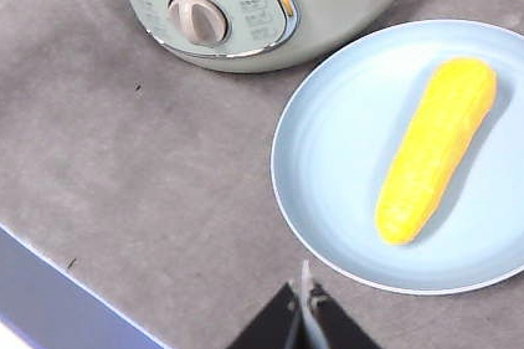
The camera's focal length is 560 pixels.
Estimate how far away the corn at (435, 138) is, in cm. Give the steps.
Physical size ~ 12.8 cm
Endpoints: (383, 238), (477, 60)
Size in the image = sqrt((477 - 383)**2 + (238 - 60)**2) = 201 px
Depth = focal length * physical size / size in the image = 560 * 12.8 / 201 = 35.7 cm
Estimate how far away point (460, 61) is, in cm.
35.6
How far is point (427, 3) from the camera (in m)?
0.436
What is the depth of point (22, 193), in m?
0.446
